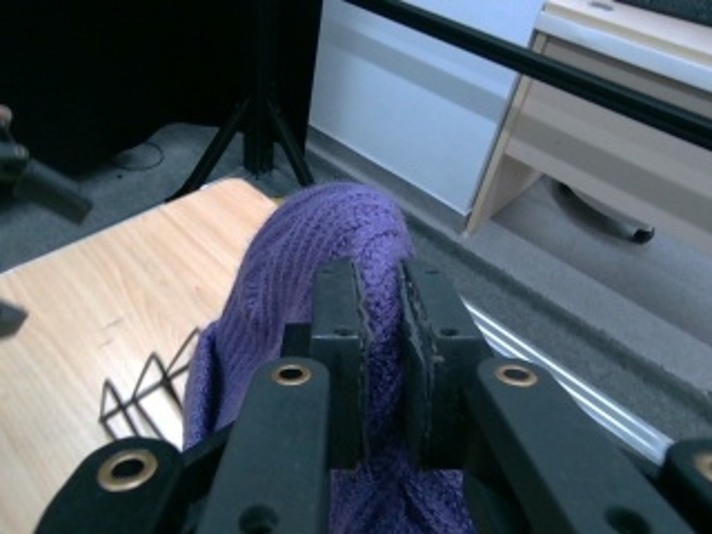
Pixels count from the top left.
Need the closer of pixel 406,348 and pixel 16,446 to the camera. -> That's pixel 406,348.
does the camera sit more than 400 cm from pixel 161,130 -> No
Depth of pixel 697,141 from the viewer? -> Roughly 83.5 cm from the viewpoint.
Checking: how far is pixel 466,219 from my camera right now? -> 162.2 cm from the camera.
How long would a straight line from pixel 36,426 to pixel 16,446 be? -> My estimate is 2.1 cm.
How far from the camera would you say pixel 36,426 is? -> The camera is 42.8 cm from pixel 36,426.
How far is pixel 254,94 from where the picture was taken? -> It's 150.3 cm away.
